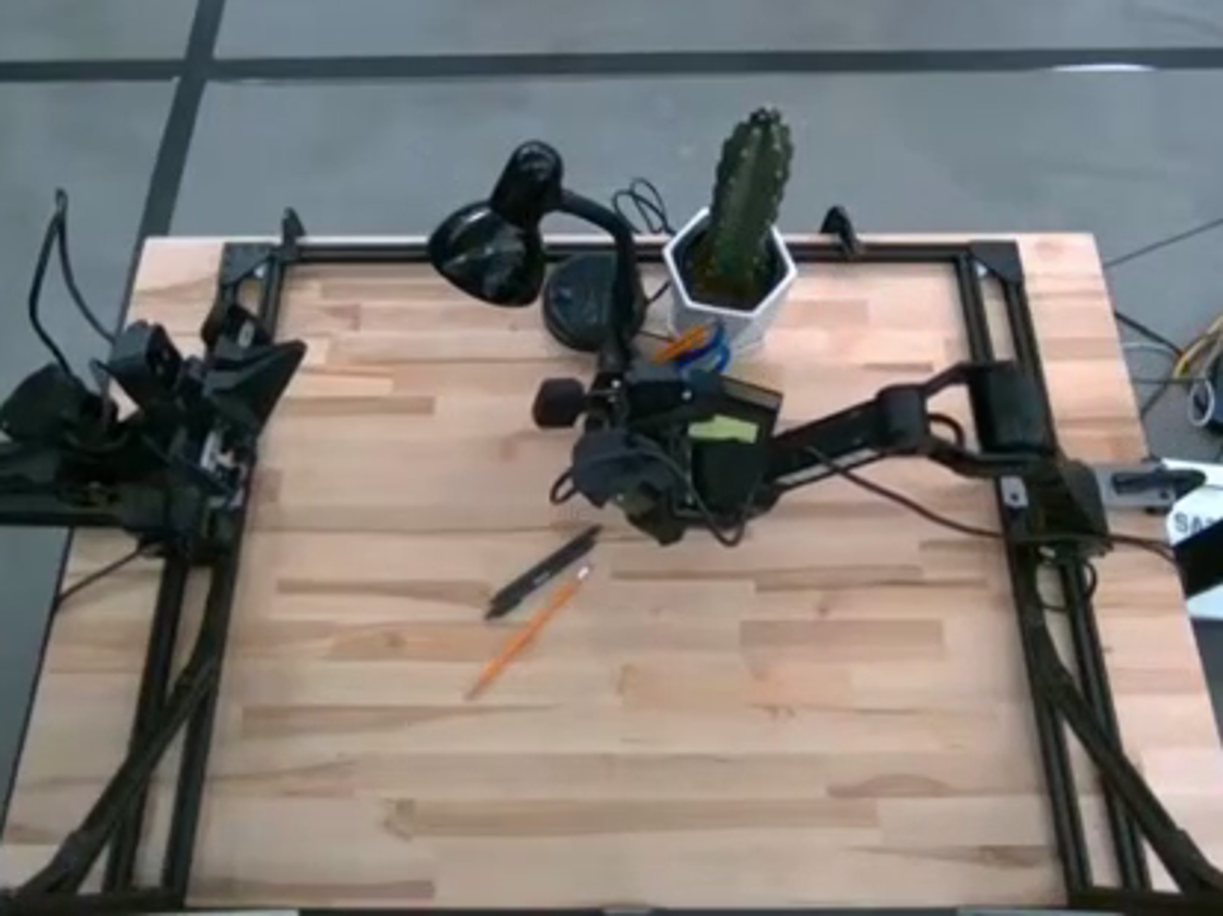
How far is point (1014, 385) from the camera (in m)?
0.710
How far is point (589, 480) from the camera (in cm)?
79.1
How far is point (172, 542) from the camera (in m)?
0.912
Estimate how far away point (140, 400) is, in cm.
72.4
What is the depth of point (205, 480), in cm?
69.1
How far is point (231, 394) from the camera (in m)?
0.731
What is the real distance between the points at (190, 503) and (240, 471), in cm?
23.4
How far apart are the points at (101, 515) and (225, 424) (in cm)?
27.2
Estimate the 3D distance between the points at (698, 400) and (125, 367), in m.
0.501
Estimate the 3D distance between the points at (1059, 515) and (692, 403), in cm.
35.8
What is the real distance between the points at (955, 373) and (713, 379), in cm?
25.6
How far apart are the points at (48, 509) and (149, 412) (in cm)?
25.5
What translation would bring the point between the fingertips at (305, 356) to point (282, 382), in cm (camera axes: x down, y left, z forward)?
2.1, 2.0, 0.3
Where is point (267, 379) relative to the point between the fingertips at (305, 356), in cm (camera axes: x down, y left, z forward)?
1.9, 2.9, -0.3
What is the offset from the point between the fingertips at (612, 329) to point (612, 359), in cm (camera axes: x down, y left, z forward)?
3.1, 0.1, -3.5
